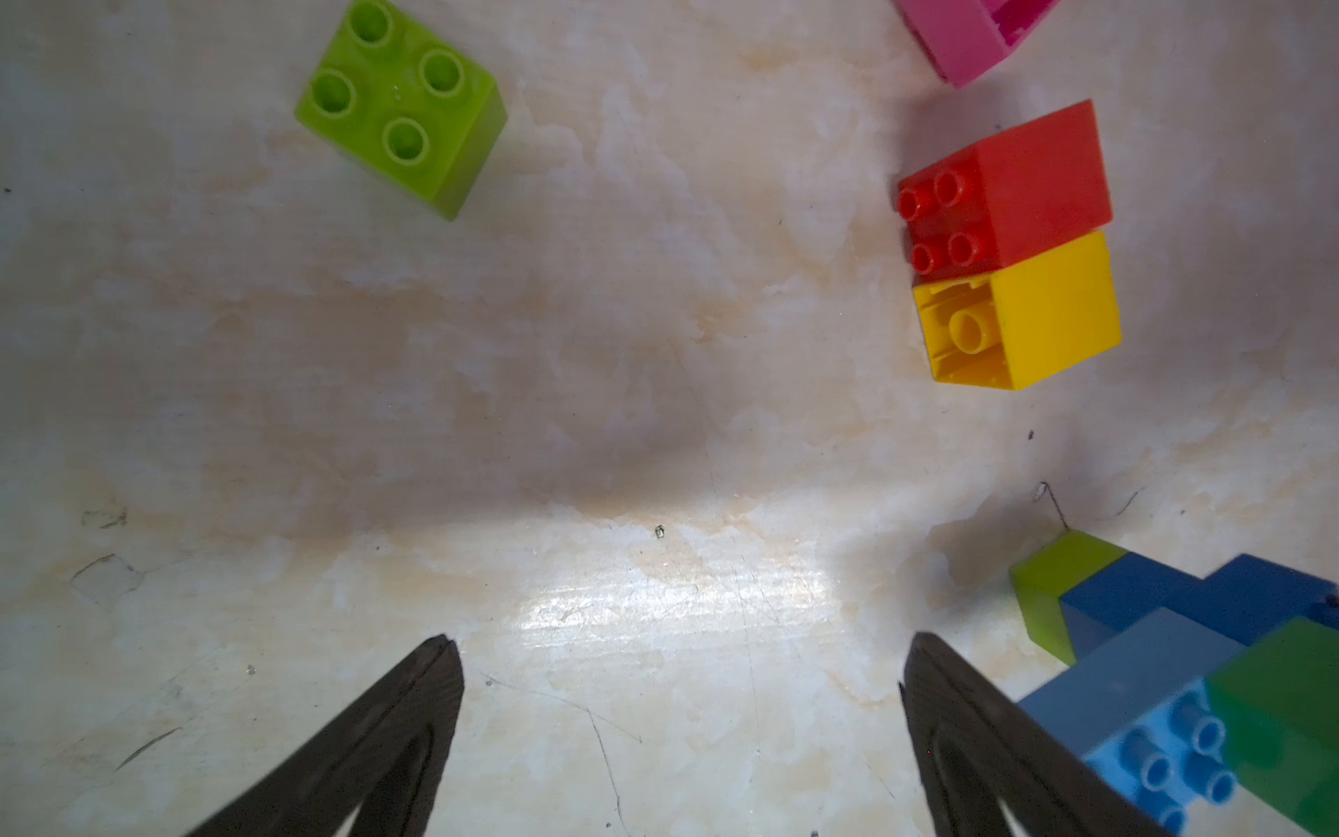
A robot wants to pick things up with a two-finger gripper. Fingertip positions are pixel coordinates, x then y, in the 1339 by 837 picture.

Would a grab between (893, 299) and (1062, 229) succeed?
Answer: Yes

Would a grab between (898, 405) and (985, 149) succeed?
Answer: No

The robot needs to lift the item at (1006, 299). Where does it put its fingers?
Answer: [[968, 403], [1008, 113]]

